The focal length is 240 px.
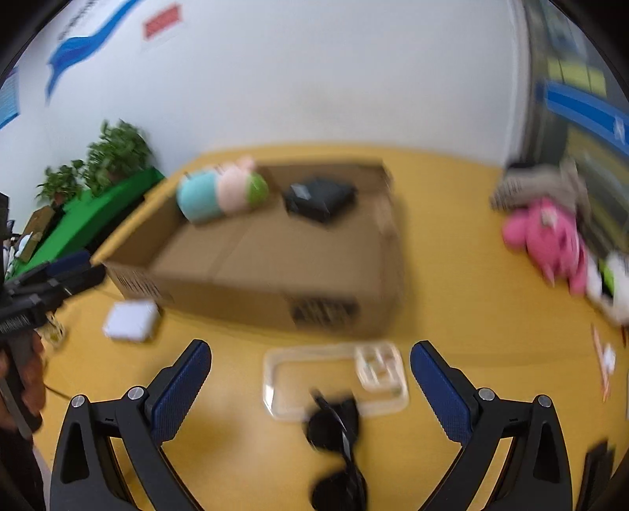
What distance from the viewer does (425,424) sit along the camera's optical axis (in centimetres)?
18.8

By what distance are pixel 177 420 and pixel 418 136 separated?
0.96 meters

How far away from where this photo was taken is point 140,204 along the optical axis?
3.388 feet

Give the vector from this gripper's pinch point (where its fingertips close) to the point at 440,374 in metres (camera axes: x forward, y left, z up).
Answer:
(-0.054, -0.048, -0.002)

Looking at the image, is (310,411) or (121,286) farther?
(121,286)

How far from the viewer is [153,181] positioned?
1.02m

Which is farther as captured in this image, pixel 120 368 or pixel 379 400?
pixel 120 368

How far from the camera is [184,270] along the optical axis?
36.7cm

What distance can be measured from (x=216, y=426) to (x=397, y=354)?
212mm

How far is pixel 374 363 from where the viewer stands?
0.23 m

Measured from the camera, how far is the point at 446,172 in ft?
1.96

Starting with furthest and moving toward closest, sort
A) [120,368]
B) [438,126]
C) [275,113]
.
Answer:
[275,113] → [438,126] → [120,368]

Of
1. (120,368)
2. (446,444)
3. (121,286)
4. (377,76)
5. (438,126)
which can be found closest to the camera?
(446,444)

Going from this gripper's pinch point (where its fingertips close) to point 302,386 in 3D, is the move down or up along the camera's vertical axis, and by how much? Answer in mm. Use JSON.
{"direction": "down", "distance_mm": 85}

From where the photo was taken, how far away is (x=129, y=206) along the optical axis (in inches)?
37.30

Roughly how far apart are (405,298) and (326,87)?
30.30 inches

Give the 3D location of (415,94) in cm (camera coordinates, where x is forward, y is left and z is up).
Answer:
(60.5, -35.9, 60.8)

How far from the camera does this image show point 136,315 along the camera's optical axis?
0.29 metres

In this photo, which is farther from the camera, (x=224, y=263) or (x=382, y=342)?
(x=224, y=263)

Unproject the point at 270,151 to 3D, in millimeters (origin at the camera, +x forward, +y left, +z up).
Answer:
(798, 148, 441)

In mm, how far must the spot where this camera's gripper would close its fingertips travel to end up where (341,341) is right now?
145

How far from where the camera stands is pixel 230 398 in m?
0.23

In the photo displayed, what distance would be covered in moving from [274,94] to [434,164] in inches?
24.32

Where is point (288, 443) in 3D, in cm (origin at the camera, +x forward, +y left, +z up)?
(19.2, 2.2, -16.9)

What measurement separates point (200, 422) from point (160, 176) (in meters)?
1.28

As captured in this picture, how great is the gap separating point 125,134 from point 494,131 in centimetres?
159.5

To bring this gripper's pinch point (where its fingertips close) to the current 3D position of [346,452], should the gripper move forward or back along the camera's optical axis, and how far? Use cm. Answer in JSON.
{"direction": "forward", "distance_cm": 3.4}
